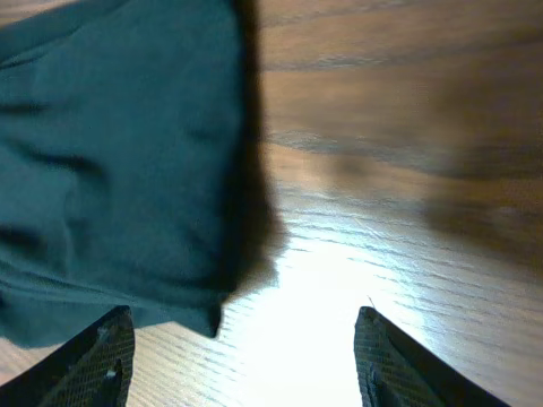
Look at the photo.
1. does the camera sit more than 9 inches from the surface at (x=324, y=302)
nope
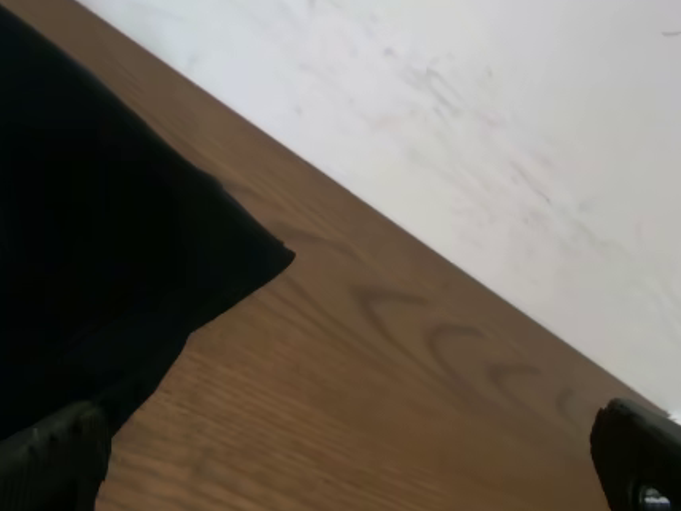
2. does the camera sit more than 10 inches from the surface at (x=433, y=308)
yep
